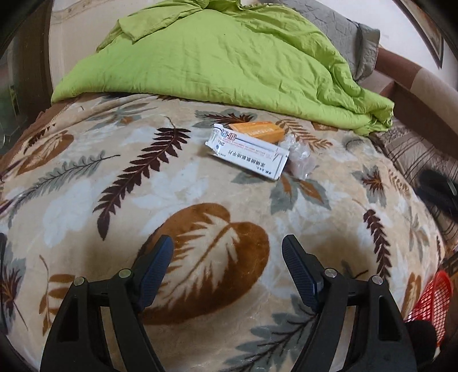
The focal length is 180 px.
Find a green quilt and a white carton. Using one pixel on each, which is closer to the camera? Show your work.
Green quilt: pixel (263, 57), depth ~ 43.6 cm
White carton: pixel (250, 152), depth ~ 25.4 cm
Compare the depths: 25.4 < 43.6
Answer: white carton
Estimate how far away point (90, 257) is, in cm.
12.1
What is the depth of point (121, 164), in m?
0.211
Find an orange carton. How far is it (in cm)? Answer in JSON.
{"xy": [264, 131], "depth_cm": 30.4}
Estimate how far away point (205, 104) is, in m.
0.416
